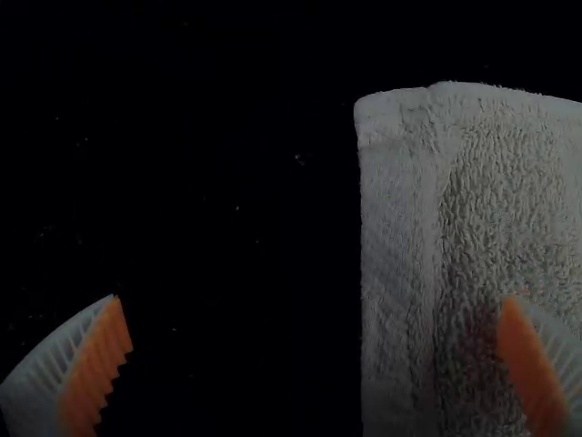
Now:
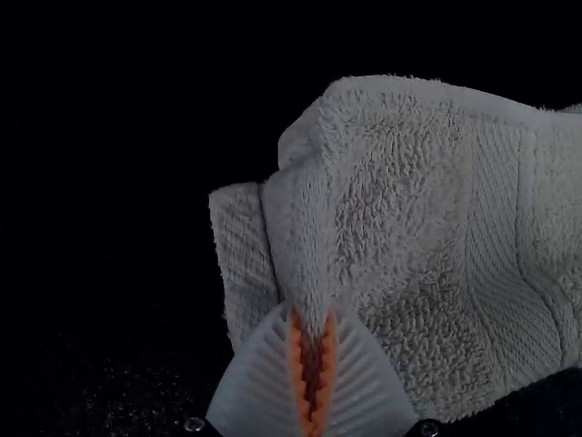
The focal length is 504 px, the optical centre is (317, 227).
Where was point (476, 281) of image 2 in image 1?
out of view
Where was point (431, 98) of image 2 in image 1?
moved
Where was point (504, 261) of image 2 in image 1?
out of view
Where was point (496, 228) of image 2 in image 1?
out of view
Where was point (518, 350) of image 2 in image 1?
out of view
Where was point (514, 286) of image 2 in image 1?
out of view
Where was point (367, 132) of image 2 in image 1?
moved
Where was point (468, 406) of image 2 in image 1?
out of view
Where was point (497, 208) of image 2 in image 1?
out of view
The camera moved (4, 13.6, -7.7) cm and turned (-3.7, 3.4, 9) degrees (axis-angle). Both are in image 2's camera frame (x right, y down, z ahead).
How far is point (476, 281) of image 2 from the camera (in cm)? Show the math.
Match in image 1: out of view, so can't triangulate
Estimated depth ≈ 15.2 cm
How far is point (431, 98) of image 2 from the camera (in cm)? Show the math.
Match in image 1: it moved, so can't triangulate
Estimated depth ≈ 14.9 cm
